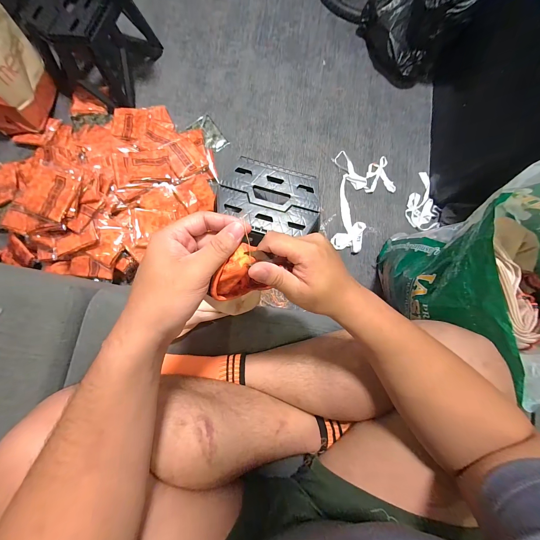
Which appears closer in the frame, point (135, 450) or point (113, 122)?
point (135, 450)

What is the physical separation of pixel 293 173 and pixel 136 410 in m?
0.629

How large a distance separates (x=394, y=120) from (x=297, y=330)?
0.992m

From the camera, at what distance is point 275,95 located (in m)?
0.956

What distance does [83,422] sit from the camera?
18.2 centimetres

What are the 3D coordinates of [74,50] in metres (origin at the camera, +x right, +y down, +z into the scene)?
(-0.654, -0.734, 0.813)

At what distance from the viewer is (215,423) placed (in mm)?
305

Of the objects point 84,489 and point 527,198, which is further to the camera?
point 527,198

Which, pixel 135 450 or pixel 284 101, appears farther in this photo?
pixel 284 101

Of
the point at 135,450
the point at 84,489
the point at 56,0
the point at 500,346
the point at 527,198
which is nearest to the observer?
the point at 84,489

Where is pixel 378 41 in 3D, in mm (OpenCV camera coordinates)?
(418, -879, 936)

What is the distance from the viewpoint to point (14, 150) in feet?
2.918

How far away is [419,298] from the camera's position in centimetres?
46.4

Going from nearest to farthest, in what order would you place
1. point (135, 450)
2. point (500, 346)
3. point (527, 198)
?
point (135, 450)
point (500, 346)
point (527, 198)

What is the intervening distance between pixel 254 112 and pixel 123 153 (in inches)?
19.62

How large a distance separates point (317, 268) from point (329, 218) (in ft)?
2.306

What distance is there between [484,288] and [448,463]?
226mm

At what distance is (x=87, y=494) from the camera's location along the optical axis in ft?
0.583

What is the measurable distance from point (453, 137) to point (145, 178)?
1074 mm

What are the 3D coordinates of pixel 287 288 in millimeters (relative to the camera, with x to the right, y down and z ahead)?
(17, 18, 238)

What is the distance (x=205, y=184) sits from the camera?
32.99 inches

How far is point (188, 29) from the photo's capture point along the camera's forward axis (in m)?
0.968

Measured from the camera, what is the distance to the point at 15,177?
814mm
